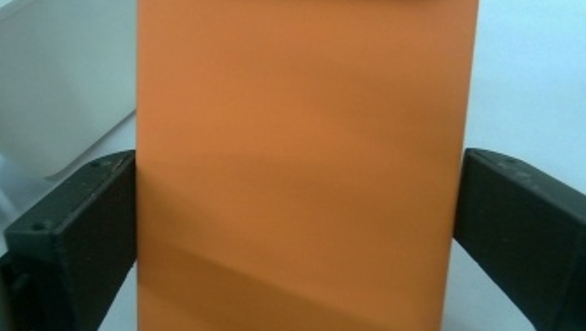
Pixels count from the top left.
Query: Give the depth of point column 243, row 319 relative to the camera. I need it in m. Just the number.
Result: 0.085
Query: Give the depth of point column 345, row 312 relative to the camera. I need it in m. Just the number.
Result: 0.084
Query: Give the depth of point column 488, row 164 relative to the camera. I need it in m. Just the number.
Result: 0.083
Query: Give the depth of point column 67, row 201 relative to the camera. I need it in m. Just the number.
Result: 0.068
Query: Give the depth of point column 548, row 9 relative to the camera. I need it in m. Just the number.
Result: 0.232
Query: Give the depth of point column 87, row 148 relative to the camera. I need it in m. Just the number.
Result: 0.245
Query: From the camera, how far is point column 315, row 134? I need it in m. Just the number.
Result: 0.082
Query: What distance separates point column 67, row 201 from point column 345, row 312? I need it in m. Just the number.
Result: 0.061
